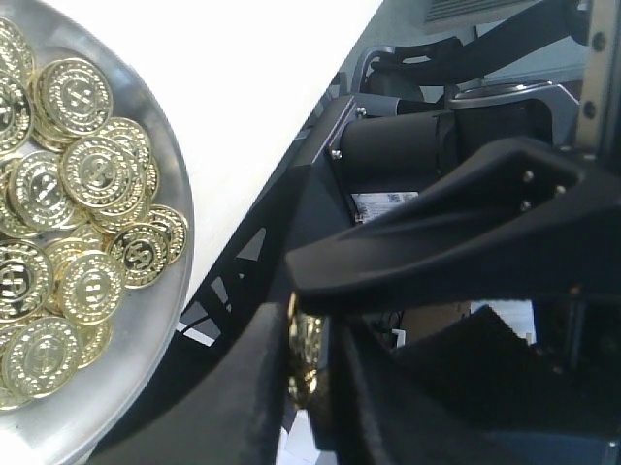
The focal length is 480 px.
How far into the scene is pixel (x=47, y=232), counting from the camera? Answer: 21.3 centimetres
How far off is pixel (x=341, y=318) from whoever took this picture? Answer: 10.6 centimetres
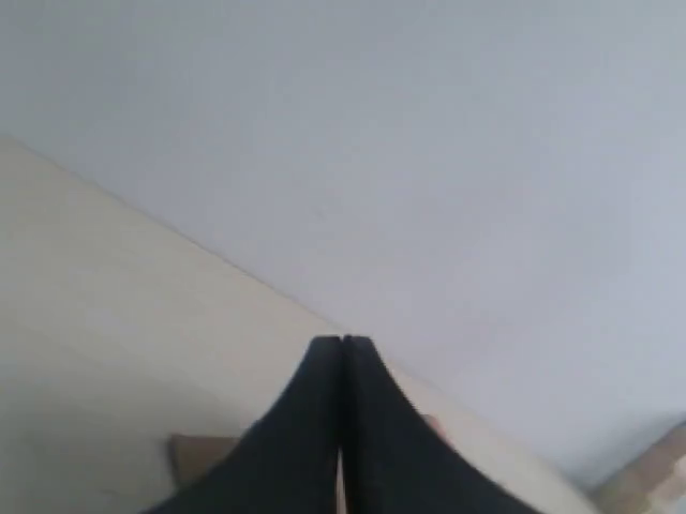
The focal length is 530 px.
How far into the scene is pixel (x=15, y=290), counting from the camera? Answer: 42.5 centimetres
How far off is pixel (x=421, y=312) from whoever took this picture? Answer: 76.0 centimetres
